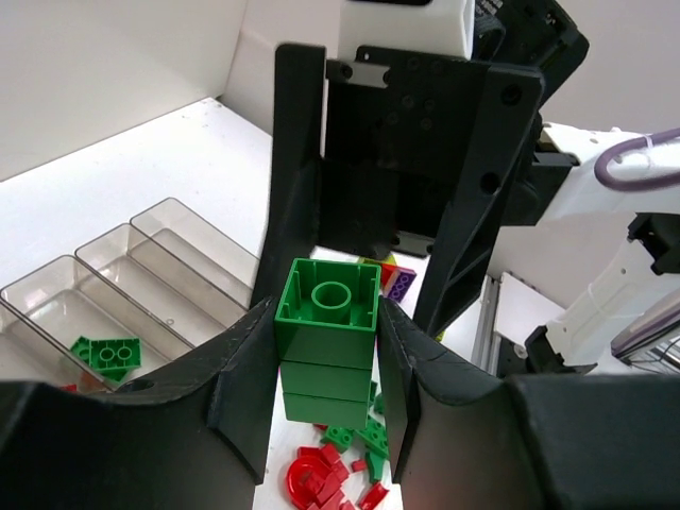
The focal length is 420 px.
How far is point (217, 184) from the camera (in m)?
0.710
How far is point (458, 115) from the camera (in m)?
0.176
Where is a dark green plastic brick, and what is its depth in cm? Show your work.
Location: (341, 436)
Edges: (327, 431), (350, 443)
Size in pixels = sqrt((350 - 327)**2 + (443 - 431)**2) = 26 px
Real size ~ 3.2 cm
Distance = focal length * real size / size in pixels = 420 * 3.2 / 26 = 51.7 cm
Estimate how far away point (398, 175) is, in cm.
19.8
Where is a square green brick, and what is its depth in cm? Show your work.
Location: (310, 409)
Edges: (285, 406), (365, 416)
Size in pixels = sqrt((365 - 285)**2 + (416 - 406)**2) = 81 px
Real size ~ 3.0 cm
Distance = focal length * real size / size in pixels = 420 * 3.0 / 81 = 15.6 cm
